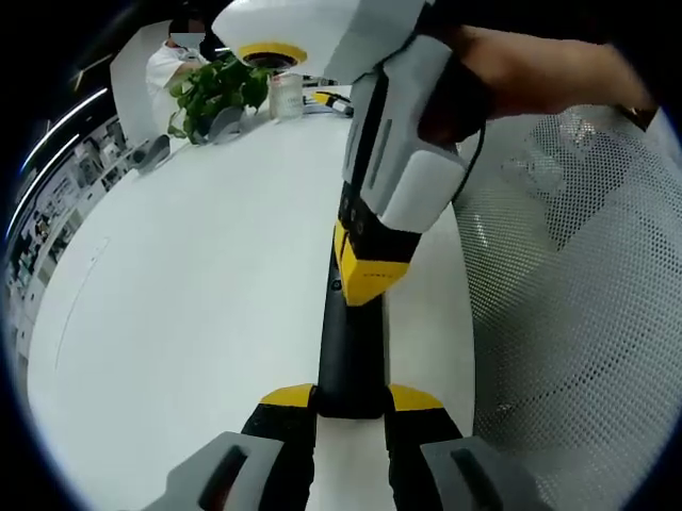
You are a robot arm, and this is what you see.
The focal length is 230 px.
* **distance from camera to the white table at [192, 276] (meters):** 0.179
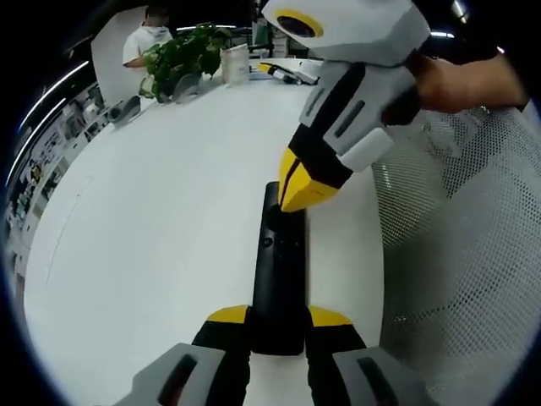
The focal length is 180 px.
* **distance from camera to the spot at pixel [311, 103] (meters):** 0.115
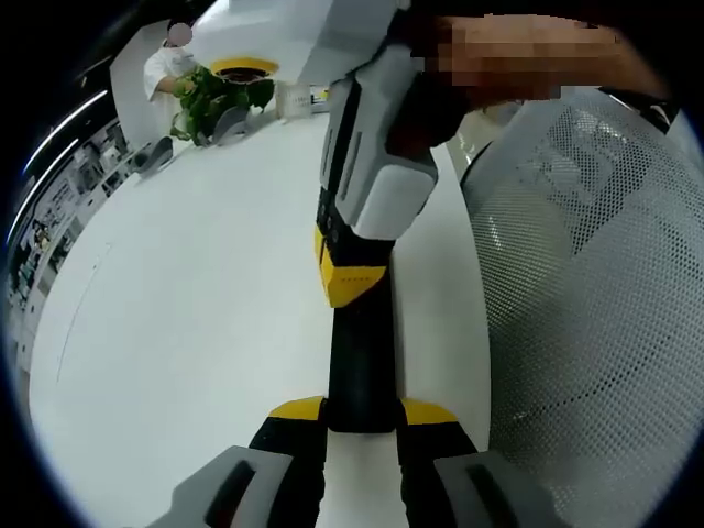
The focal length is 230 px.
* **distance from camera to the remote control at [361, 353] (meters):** 0.133
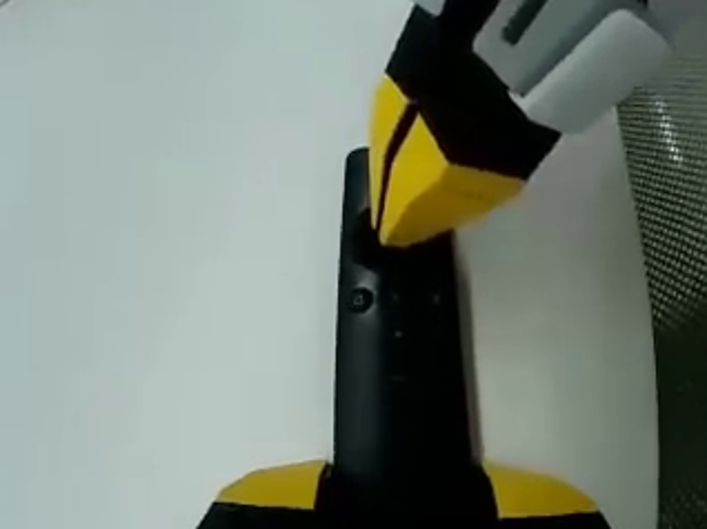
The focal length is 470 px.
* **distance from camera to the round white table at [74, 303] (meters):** 0.175
